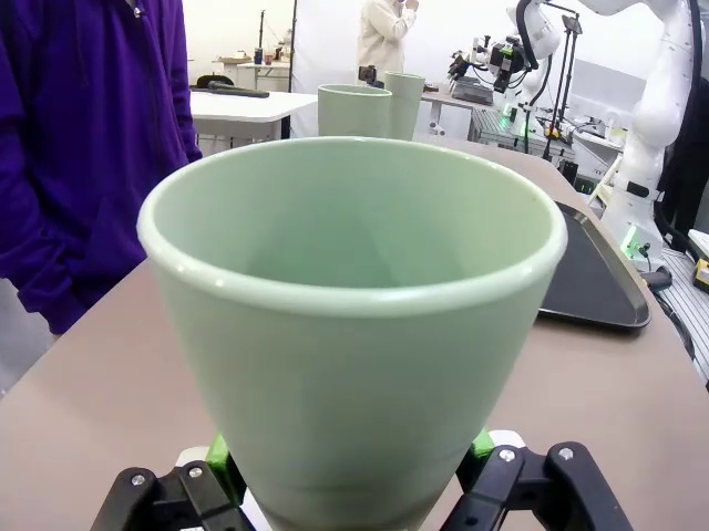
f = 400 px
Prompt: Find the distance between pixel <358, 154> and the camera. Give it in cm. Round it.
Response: 11

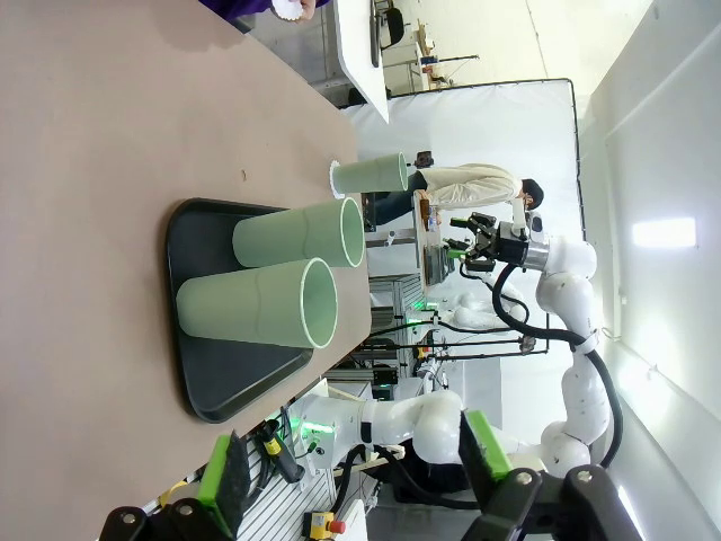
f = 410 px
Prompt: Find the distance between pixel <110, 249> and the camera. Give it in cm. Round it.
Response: 33

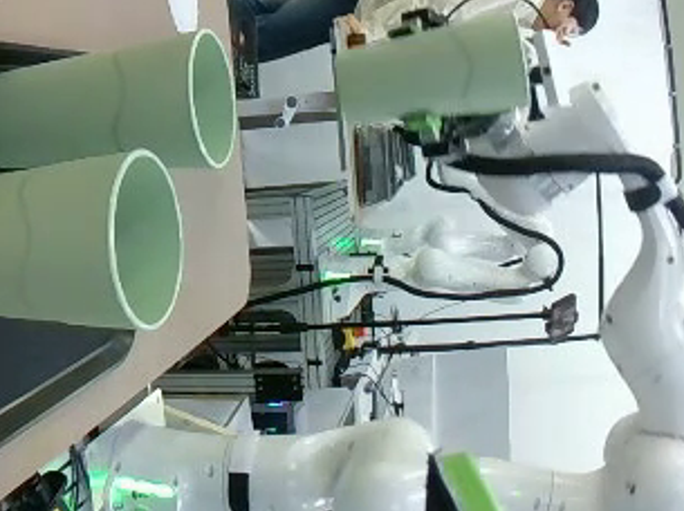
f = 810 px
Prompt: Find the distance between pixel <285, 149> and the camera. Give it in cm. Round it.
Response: 238

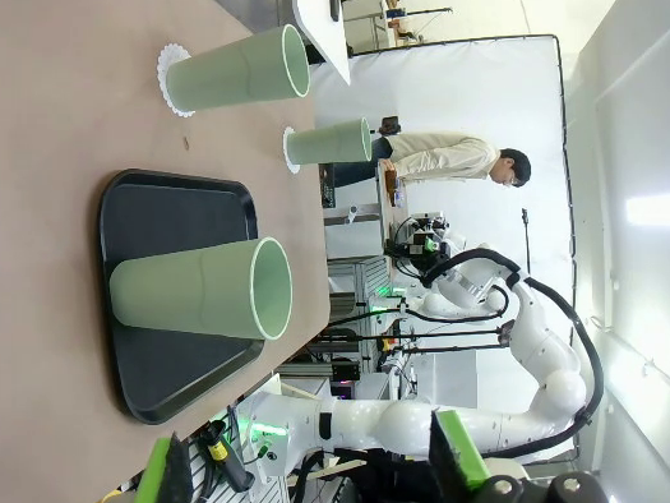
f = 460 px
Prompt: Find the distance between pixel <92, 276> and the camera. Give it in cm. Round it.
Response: 38

